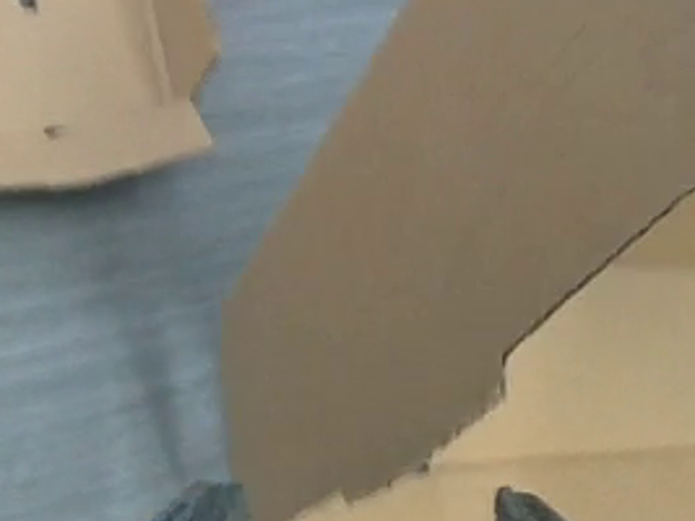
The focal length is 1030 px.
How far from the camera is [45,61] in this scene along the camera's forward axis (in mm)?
293

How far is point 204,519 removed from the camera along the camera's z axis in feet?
0.41

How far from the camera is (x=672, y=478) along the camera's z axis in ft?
1.03

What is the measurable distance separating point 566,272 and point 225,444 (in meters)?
0.15

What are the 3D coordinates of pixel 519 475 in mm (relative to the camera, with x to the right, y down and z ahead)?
(51, 63, 294)

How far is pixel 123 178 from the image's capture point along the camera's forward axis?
293mm

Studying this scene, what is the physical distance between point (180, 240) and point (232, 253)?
0.01 m

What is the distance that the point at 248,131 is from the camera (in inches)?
12.44

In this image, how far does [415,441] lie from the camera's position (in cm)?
18.2

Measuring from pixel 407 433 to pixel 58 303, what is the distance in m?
0.12

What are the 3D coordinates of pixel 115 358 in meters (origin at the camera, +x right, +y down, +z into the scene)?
(-0.061, 0.026, 0.270)

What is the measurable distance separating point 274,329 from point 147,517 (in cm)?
6.0

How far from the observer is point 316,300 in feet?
0.72

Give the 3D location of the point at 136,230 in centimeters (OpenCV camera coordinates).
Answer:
(-5.8, -0.8, 28.8)

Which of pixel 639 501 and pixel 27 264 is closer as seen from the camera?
pixel 27 264

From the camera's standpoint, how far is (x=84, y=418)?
0.26 m

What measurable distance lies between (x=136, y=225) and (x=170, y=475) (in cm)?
7.1

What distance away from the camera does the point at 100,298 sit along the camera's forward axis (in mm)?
275

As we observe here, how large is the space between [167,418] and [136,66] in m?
0.10
